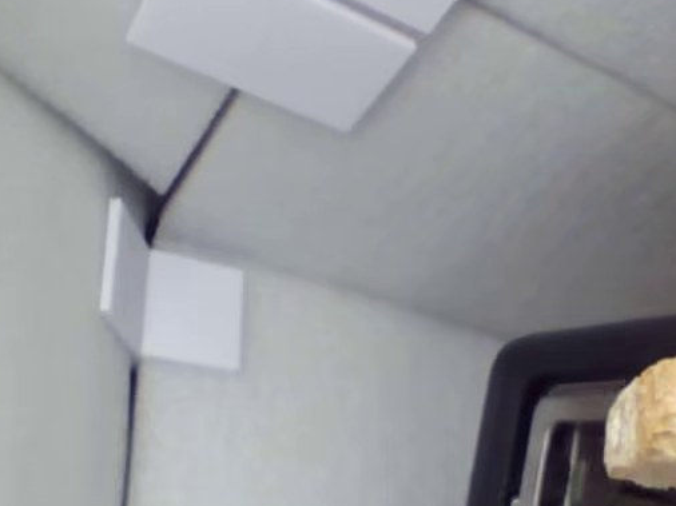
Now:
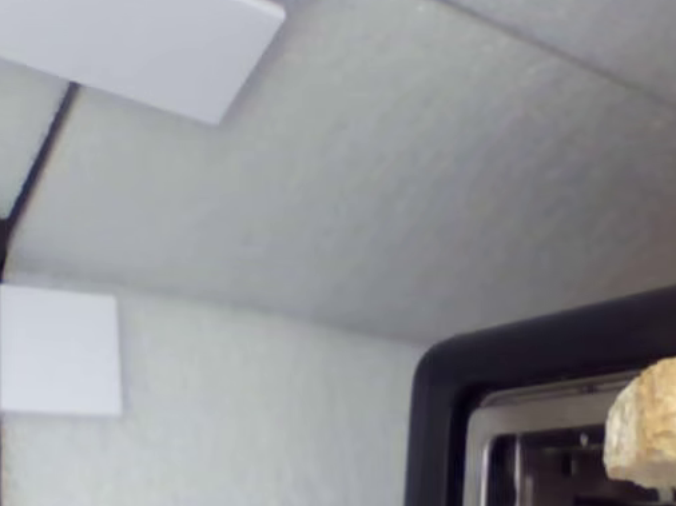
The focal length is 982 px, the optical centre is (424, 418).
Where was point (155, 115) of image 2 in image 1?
[299, 118]
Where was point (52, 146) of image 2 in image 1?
[211, 136]
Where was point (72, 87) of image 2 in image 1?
[233, 92]
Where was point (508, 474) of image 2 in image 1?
[565, 457]
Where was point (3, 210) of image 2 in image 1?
[161, 187]
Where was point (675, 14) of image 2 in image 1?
out of view
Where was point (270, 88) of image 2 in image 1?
[398, 104]
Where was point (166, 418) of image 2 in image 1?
[275, 378]
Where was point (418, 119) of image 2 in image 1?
[523, 140]
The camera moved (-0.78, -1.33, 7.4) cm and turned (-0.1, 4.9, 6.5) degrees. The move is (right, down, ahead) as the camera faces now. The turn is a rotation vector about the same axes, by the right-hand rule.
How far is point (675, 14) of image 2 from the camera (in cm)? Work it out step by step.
In image 1: out of view, so can't triangulate
Depth ≈ 46.0 cm
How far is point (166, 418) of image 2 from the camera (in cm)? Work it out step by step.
In image 1: (275, 378)
Lens distortion: small
Without the rotation = (275, 378) rotated by (0.1, -4.9, -6.5) degrees = (184, 398)
Parallax in y = 398 - 418 = -20 px
Pixels from centre = 398 - 418 = -20 px
Depth = (focal length * move down - pixels from centre * move ahead) / parallax = (982 * (-1.33) - (-20) * 7.4) / (-20) = (-1306.06 - (-148)) / (-20) = -1158.06 / (-20) = 57.9 cm
